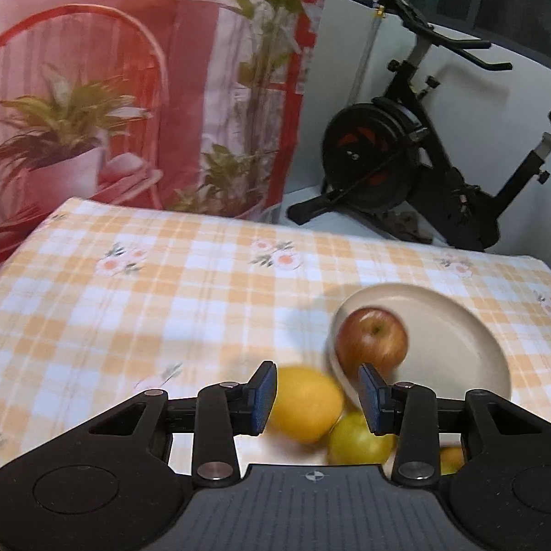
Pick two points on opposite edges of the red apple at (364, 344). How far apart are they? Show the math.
Physical span ≈ 6.5 cm
Edges: (332, 347), (409, 340)
Apparent span = √((409 − 332)² + (347 − 340)²) = 77 px
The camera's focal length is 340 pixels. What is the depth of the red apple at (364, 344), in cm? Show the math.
Distance from the camera = focal length × physical span / apparent span = 340 × 6.5 / 77 = 28.7 cm
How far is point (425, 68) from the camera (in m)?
1.26
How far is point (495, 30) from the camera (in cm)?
105.3
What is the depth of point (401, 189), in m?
1.31
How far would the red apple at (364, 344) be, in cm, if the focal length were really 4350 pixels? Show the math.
Distance from the camera = focal length × physical span / apparent span = 4350 × 6.5 / 77 = 367.2 cm
